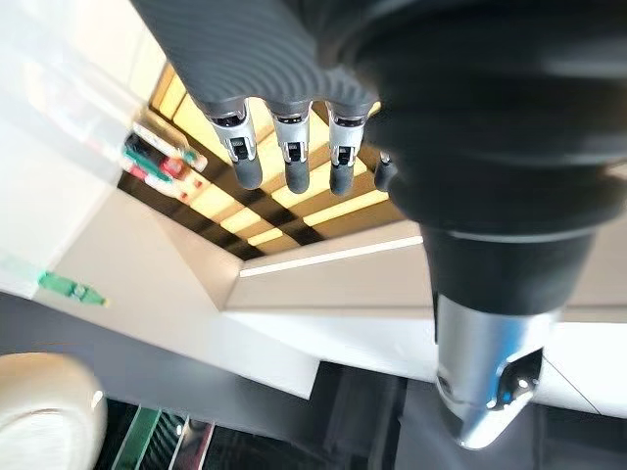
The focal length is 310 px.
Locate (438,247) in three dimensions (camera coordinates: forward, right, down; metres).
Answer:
(0.073, 0.028, -0.001)

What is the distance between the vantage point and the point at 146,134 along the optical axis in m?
0.783

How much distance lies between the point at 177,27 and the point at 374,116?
1.96 inches

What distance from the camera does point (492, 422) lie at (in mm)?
104

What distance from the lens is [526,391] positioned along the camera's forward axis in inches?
3.61

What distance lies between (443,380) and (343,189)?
0.428 feet

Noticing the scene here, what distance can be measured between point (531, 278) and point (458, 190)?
0.025 m

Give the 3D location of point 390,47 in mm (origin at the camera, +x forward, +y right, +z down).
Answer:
(54, 12, -36)

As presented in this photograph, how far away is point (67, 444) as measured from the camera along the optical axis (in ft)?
0.877

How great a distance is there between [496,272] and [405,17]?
0.052 m

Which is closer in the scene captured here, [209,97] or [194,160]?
[209,97]

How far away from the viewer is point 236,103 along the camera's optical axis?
0.100 metres

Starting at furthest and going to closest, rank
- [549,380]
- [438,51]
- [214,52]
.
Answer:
[549,380] → [214,52] → [438,51]

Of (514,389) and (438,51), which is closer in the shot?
(438,51)

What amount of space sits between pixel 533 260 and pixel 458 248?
14 millimetres

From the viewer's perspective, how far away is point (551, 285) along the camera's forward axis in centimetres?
6.5

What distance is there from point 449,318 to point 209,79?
0.095m

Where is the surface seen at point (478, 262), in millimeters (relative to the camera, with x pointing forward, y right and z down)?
(68, 35, 2)

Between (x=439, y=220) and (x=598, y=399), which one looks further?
(x=598, y=399)

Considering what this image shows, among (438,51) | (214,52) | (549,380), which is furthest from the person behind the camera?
(549,380)

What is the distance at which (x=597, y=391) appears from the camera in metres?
0.716

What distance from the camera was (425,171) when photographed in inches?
2.47

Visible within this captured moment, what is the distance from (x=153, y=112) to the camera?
0.798 m
